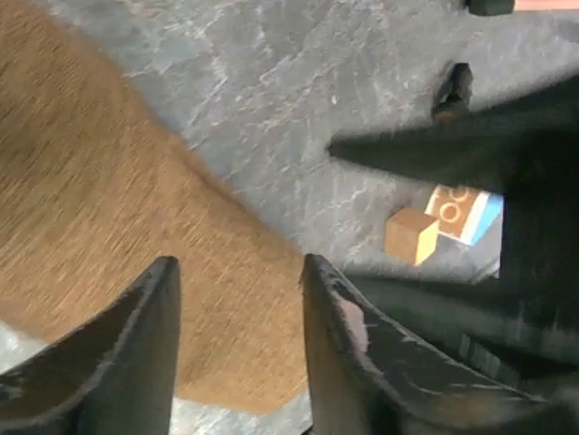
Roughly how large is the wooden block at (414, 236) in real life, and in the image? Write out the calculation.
Real span ≈ 3.5 cm
Edges: (387, 226), (436, 245)
Span in pixels = √((436 - 387)² + (245 - 226)²) = 53 px
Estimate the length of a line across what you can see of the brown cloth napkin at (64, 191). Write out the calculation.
Real span ≈ 7.5 cm
Edges: (4, 320), (121, 72)
Span in pixels = √((121 - 4)² + (320 - 72)²) = 274 px
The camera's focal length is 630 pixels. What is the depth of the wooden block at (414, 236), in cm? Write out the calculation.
Depth = focal length × real span / span in pixels = 630 × 3.5 / 53 = 41.6 cm
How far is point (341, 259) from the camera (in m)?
0.378
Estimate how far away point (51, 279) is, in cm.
17.0
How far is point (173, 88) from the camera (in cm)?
23.6
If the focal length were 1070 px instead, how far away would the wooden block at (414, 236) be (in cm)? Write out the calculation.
Depth = focal length × real span / span in pixels = 1070 × 3.5 / 53 = 70.7 cm
